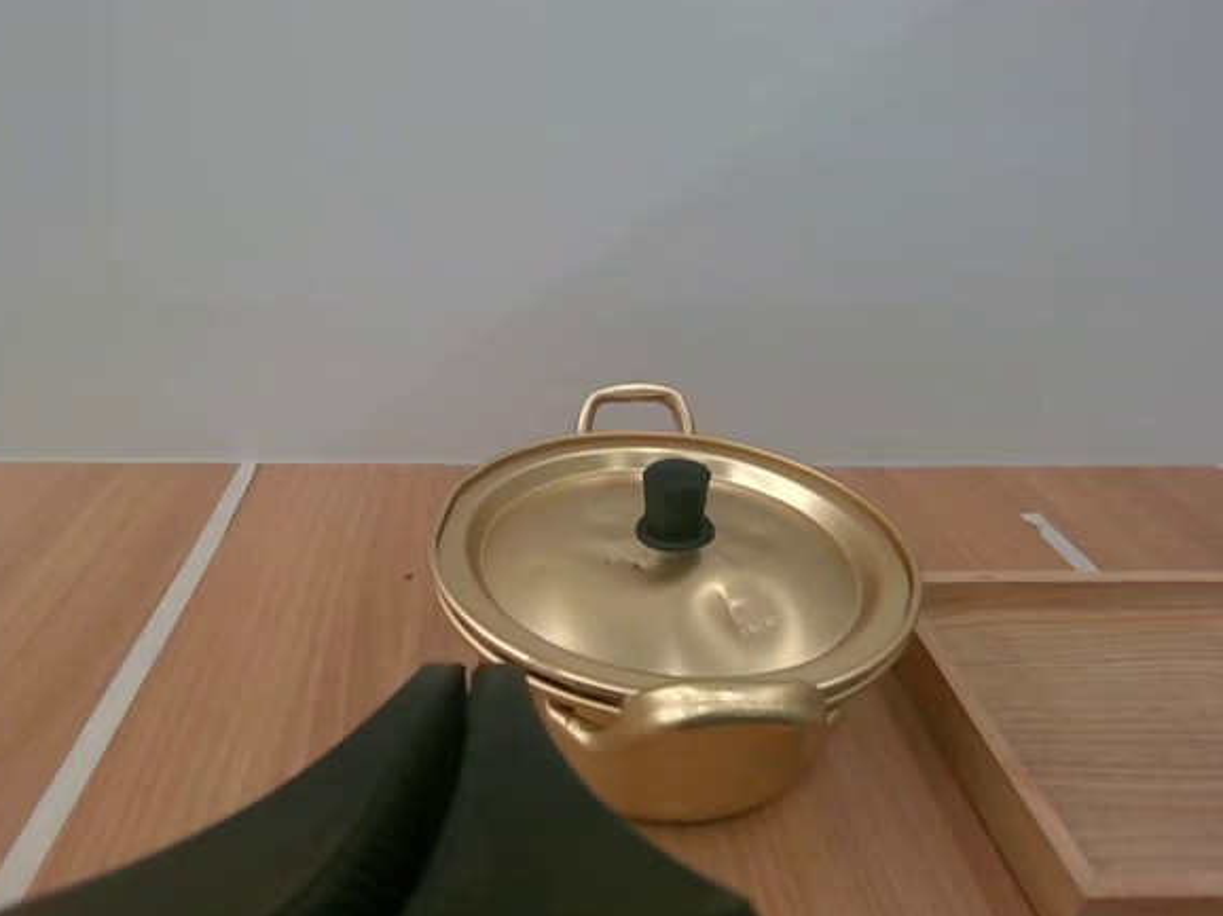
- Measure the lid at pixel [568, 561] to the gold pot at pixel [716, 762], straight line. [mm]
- 84mm
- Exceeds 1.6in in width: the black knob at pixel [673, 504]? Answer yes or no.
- no
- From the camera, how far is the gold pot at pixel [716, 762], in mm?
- 224mm
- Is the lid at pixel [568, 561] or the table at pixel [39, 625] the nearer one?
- the lid
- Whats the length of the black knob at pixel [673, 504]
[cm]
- 3.3cm
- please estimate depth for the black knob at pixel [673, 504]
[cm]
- 27.6cm
